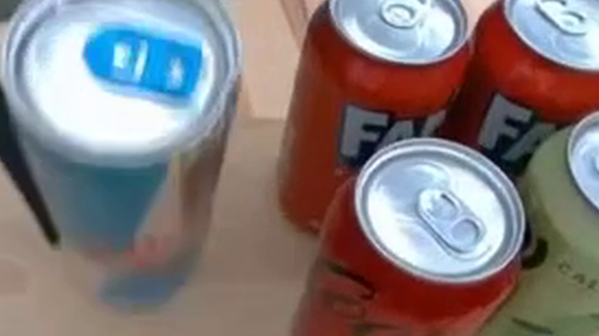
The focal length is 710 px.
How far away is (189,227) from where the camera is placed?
21.1 centimetres

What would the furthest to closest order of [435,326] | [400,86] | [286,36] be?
[286,36]
[400,86]
[435,326]

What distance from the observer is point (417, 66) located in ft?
0.89

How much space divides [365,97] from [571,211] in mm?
84

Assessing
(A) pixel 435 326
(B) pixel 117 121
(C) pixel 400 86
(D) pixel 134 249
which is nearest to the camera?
(B) pixel 117 121

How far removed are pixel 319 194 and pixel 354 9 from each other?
0.09m

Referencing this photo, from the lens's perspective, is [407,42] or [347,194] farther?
[407,42]

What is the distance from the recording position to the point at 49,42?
151 mm

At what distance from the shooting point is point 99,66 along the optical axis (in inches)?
5.90

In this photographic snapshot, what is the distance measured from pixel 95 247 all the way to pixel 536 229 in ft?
0.50

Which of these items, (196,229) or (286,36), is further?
(286,36)

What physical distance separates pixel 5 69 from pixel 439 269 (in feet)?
0.44

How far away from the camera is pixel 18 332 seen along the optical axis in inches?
12.07

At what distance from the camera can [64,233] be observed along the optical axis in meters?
0.21

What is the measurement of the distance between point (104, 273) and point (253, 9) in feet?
1.10

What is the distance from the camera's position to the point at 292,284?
1.128 ft

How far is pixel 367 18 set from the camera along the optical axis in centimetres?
28.1

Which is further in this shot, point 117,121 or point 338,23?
point 338,23

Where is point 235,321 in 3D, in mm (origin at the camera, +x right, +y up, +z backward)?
(-30, -72, -327)

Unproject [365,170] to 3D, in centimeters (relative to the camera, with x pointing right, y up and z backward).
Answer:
(2.1, -0.1, -23.5)

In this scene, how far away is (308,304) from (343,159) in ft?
0.21

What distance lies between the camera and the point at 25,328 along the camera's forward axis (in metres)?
0.31

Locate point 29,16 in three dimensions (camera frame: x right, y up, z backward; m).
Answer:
(-0.058, 0.032, -0.152)
